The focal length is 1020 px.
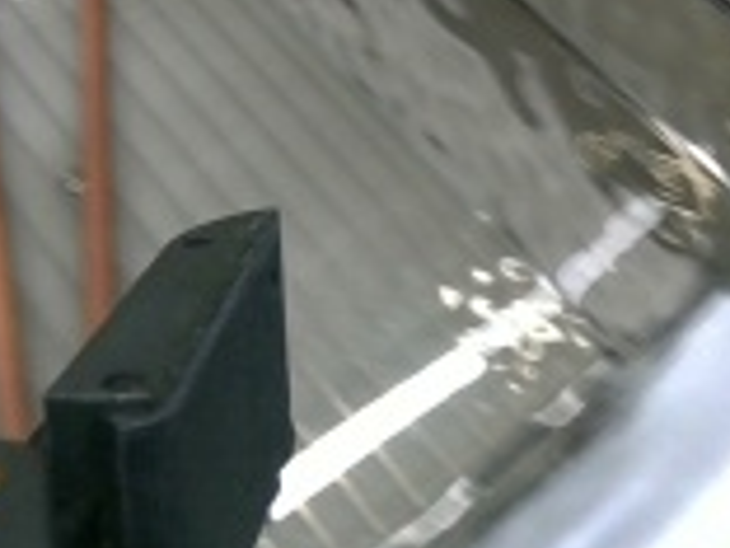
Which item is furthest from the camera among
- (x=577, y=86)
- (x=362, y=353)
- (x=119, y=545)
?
(x=362, y=353)

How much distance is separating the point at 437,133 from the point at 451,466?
82mm

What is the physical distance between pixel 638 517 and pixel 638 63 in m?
0.10

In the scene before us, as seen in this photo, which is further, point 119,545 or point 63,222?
point 63,222

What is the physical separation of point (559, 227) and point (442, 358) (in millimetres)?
41

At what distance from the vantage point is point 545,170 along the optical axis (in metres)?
0.22

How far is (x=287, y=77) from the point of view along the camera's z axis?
0.911ft

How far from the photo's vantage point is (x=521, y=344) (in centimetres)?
24.2

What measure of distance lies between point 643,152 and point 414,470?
0.09m

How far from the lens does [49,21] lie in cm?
28.5

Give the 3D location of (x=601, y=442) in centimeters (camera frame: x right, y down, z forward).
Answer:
(5.5, 3.9, 23.1)

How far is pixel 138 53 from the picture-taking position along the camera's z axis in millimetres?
281

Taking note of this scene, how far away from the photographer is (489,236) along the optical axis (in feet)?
0.84

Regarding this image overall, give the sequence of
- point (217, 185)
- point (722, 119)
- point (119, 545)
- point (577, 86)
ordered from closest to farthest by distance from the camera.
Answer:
point (119, 545) → point (577, 86) → point (722, 119) → point (217, 185)

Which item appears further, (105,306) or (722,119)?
(105,306)

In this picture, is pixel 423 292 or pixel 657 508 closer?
pixel 657 508

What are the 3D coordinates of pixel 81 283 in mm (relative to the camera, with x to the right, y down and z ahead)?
(-65, 2, 247)

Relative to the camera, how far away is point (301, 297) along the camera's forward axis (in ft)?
0.81

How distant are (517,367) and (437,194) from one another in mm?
51

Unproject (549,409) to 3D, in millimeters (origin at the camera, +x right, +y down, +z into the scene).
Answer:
(43, 31, 234)

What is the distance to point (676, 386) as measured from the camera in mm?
239

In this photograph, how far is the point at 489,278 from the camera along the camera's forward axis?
25.0cm

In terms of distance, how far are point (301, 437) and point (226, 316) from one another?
0.15 m
